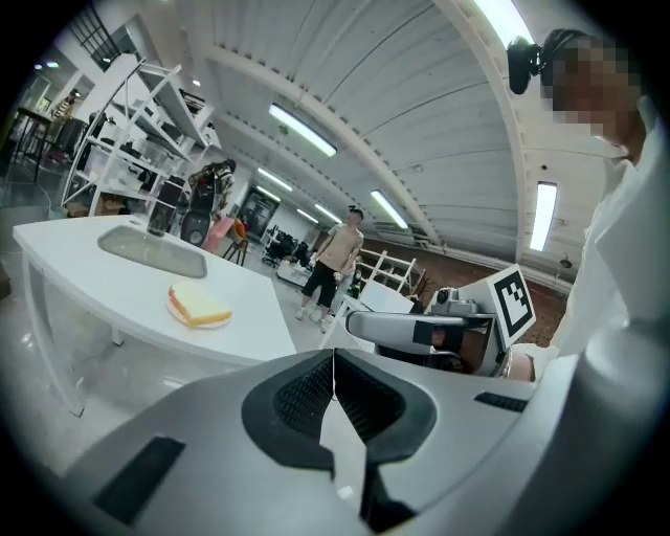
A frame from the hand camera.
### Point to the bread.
(199, 305)

